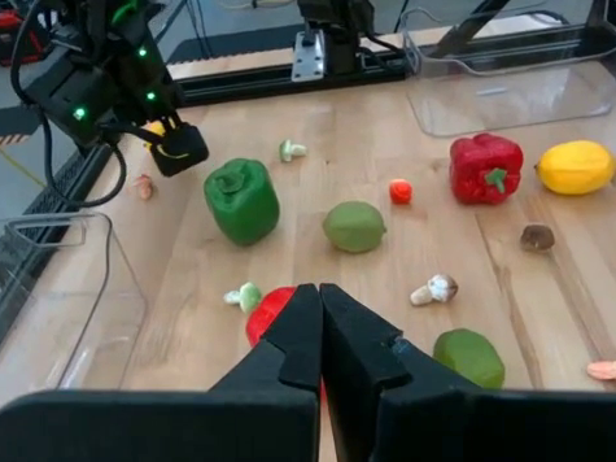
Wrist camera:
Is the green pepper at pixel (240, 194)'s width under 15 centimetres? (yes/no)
yes
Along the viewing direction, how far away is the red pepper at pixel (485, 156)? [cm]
41.5 centimetres
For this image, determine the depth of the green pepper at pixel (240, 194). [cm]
42.1 centimetres
